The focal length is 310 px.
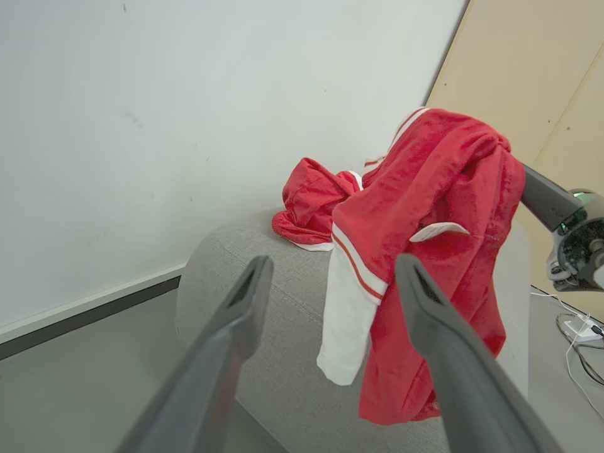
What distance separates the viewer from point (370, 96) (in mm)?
1167

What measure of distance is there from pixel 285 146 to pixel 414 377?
2.615ft

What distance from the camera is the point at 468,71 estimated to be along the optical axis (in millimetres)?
1459

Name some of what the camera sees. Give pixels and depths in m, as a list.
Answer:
- sofa [277,353]: 0.423 m

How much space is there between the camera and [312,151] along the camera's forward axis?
3.423 feet

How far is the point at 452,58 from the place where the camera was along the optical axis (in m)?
1.492

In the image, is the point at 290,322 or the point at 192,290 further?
the point at 192,290

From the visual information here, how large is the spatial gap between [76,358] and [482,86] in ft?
5.970

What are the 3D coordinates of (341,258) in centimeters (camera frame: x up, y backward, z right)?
(-2.6, -24.5, 3.3)

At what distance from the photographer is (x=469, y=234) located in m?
0.194

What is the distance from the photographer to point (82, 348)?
0.634 meters

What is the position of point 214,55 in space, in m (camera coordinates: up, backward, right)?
(0.336, -0.623, -0.170)

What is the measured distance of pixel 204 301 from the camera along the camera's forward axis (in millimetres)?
499

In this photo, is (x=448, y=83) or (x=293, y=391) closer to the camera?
(x=293, y=391)

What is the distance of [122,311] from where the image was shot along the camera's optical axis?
740 millimetres

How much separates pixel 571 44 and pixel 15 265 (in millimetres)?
1934

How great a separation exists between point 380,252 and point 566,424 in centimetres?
103.0

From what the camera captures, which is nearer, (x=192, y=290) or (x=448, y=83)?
(x=192, y=290)
